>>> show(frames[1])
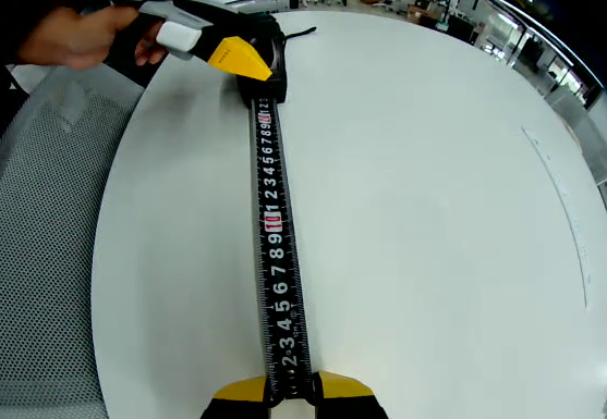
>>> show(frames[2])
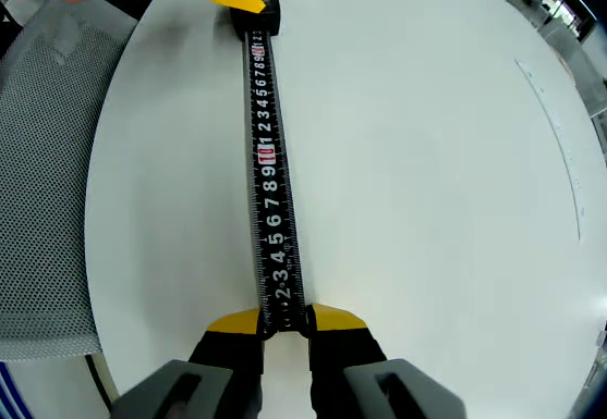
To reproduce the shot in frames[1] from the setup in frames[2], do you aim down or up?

up

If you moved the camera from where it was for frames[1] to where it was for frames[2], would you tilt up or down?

down

